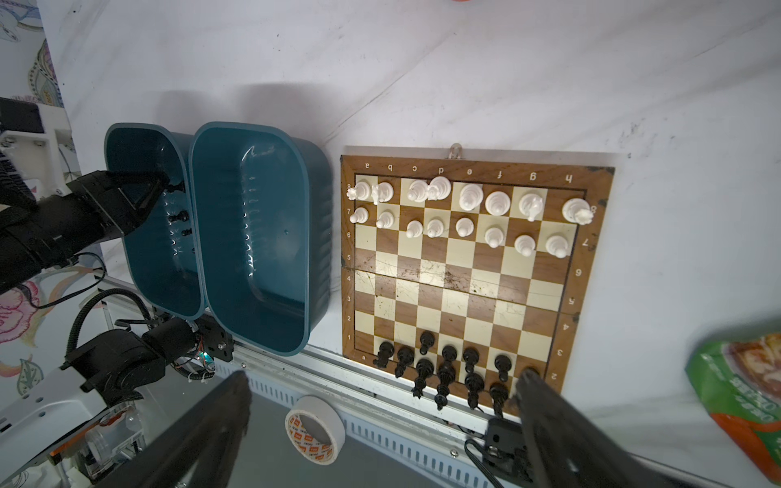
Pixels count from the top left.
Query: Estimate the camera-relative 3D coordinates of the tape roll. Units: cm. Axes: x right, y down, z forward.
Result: (-11.4, 30.3, 44.1)
